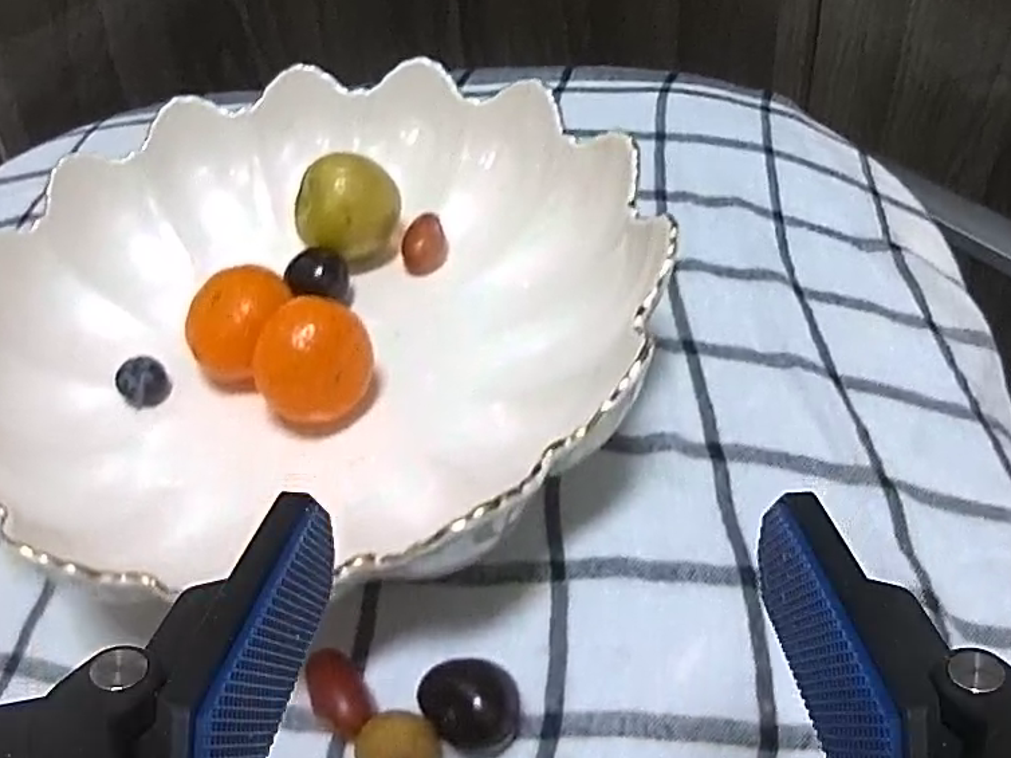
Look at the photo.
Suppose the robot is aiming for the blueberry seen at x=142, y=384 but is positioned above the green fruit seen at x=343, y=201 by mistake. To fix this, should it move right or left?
Left
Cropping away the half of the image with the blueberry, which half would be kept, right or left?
Right
